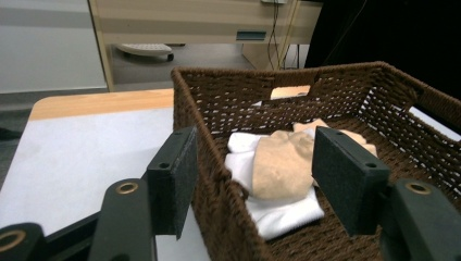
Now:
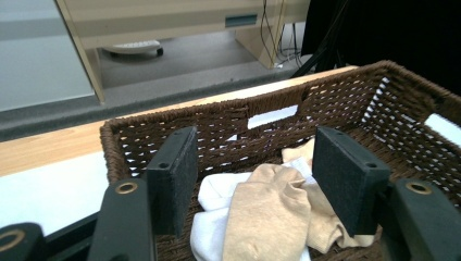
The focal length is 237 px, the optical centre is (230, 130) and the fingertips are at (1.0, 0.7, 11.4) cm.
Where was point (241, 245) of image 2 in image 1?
[266, 170]
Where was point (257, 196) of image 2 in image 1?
[277, 144]
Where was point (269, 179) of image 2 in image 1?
[284, 139]
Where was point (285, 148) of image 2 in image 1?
[296, 123]
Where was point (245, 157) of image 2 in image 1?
[263, 125]
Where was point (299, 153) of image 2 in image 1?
[307, 127]
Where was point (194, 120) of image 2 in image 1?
[234, 80]
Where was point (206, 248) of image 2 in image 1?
[237, 174]
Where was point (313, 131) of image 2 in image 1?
[319, 112]
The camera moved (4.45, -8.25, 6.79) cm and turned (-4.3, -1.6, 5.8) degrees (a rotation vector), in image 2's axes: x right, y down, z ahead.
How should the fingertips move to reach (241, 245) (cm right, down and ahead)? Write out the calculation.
Same point in image 1: (266, 170)
Lens distortion: small
Without the rotation = (266, 170) rotated by (4.3, 1.6, -5.8) degrees = (275, 148)
Disparity in y = 148 - 245 = -97 px
Pixels from centre = 148 - 130 = 18 px
Depth = (focal length * move down - pixels from centre * move ahead) / disparity = (237 * (-8.25) - 18 * 6.79) / (-97) = (-1955.25 - 122.22) / (-97) = -2077.47 / (-97) = 21.4 cm
Right of the camera = (x - centre x) * depth / focal length = (241 - 230) * 21.4 / 237 = 1.0 cm
Down from the camera = (y - centre y) * depth / focal length = (245 - 130) * 21.4 / 237 = 10.4 cm
Offset = (right, down, depth) - fingertips = (1.0, 10.4, 21.4) - (1.0, 0.7, 11.4) = (0.0, 9.7, 10.0) cm
Between the fingers? no
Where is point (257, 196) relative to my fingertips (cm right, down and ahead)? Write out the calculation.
Same point in image 1: (277, 144)
Lens distortion: small
Without the rotation = (277, 144) rotated by (4.3, 1.6, -5.8) degrees = (284, 121)
Disparity in y = 121 - 196 = -75 px
Pixels from centre = 121 - 130 = -9 px
Depth = (focal length * move down - pixels from centre * move ahead) / disparity = (237 * (-8.25) - (-9) * 6.79) / (-75) = (-1955.25 - (-61.11)) / (-75) = -1894.14 / (-75) = 25.3 cm
Right of the camera = (x - centre x) * depth / focal length = (257 - 230) * 25.3 / 237 = 2.9 cm
Down from the camera = (y - centre y) * depth / focal length = (196 - 130) * 25.3 / 237 = 7.0 cm
Offset = (right, down, depth) - fingertips = (2.9, 7.0, 25.3) - (1.0, 0.7, 11.4) = (1.9, 6.3, 13.9) cm
Between the fingers? no
